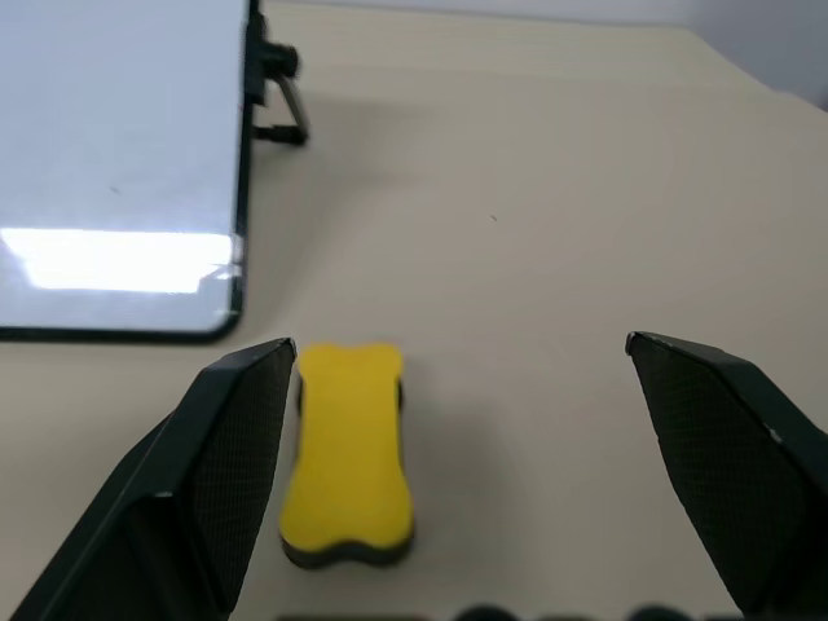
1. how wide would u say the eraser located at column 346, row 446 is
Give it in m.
~0.033 meters
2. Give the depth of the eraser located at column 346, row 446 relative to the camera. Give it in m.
~0.163 meters
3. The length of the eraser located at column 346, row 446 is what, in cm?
~7.1 centimeters
